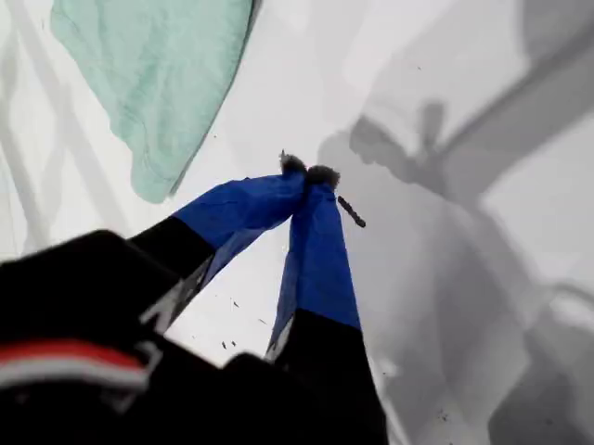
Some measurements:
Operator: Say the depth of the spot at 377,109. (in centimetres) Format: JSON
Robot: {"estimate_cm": 15.3}
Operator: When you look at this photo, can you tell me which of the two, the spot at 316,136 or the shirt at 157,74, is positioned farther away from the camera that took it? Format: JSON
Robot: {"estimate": "shirt at 157,74"}
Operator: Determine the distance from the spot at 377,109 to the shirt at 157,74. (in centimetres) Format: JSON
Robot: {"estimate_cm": 12.6}
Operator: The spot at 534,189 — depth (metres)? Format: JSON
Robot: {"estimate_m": 0.127}
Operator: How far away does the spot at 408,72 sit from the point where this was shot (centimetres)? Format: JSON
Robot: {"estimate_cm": 14.2}
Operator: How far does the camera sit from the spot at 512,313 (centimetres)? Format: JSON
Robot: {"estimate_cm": 14.1}
